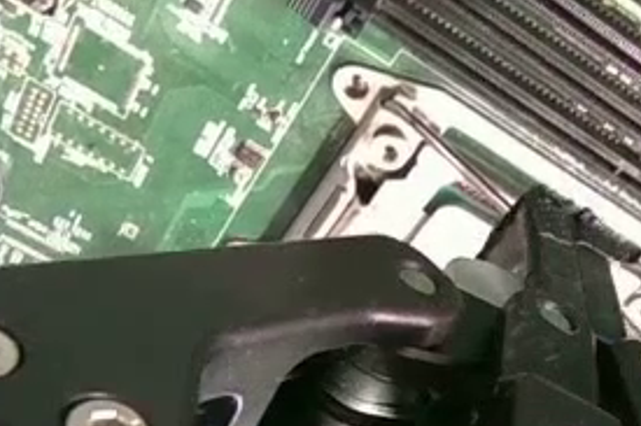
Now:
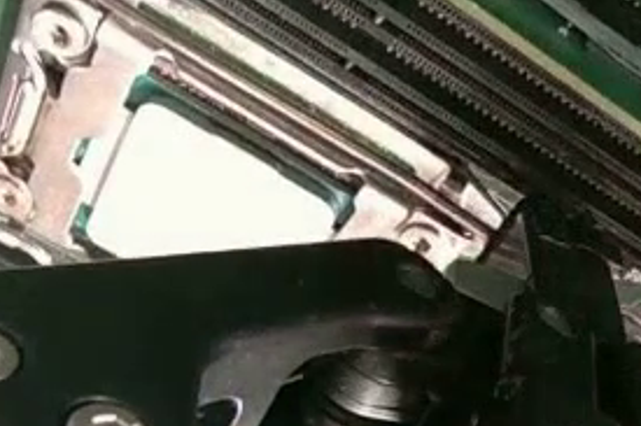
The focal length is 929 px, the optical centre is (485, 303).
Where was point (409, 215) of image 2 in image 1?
[640, 286]
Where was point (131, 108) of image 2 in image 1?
[428, 211]
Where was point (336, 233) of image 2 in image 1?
hidden
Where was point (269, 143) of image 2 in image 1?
hidden
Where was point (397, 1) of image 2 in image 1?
out of view
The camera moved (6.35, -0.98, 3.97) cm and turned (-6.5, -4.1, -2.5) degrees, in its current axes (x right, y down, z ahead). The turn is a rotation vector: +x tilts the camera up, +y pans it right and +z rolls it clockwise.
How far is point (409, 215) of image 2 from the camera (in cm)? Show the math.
Same point in image 1: (640, 286)
Lens distortion: small
With the camera's turn undone = (640, 286) rotated by (6.5, 4.1, 2.5) degrees = (714, 187)
Disparity in x = 714 − 409 = 305 px
Pixels from centre = 714 − 485 = 229 px
Depth = (focal length × move right − pixels from centre × move ahead) / disparity = (929 × 6.35 − 229 × 3.97) / 305 = (5899.15 − 909.13) / 305 = 4990.02 / 305 = 16.4 cm
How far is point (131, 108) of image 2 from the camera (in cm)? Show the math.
Same point in image 1: (428, 211)
Lens distortion: small
With the camera's turn undone = (428, 211) rotated by (6.5, 4.1, 2.5) degrees = (501, 102)
Disparity in x = 501 − 131 = 370 px
Pixels from centre = 501 − 485 = 16 px
Depth = (focal length × move right − pixels from centre × move ahead) / disparity = (929 × 6.35 − 16 × 3.97) / 370 = (5899.15 − 63.52) / 370 = 5835.63 / 370 = 15.8 cm
